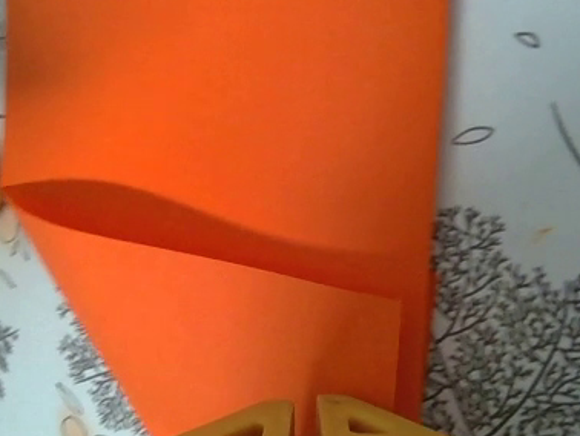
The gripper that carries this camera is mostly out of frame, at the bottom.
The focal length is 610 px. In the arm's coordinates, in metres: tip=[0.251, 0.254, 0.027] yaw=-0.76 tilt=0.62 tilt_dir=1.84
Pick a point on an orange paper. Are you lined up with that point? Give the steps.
Orange paper: at (227, 48)
Going straight down, the gripper lands at: (335, 404)
Error right in the image ≈ -0.021 m
Error up in the image ≈ 0.060 m
Image right, in the arm's axes = (cos(yaw), sin(yaw)) = (cos(-0.76), sin(-0.76)) = (0.725, -0.689)
Image up, in the arm's axes = (-sin(yaw), cos(yaw)) = (0.689, 0.725)
Move = error right * image right + error up * image up = -0.021 * (0.725, -0.689) + 0.060 * (0.689, 0.725) = (0.026, 0.058) m
Target = tip + move = (0.251, 0.254) + (0.026, 0.058) = (0.277, 0.312) m
Length of the move = sqrt(0.026^2 + 0.058^2) = 0.064 m
Lined up (within 0.02 m)? 0.064 >= 0.02, so no
